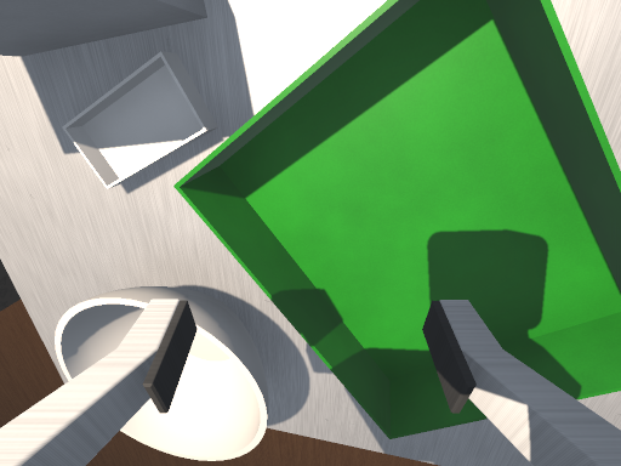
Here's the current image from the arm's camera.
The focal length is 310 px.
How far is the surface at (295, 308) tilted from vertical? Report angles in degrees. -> 0
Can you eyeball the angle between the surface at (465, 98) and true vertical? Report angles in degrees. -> 90
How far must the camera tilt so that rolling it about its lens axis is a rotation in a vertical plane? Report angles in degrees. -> 61
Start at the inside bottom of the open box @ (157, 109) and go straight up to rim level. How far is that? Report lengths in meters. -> 0.01
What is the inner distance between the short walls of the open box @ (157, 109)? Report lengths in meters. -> 0.07
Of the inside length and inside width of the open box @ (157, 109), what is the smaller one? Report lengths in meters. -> 0.03
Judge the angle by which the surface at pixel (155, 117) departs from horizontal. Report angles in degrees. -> 0
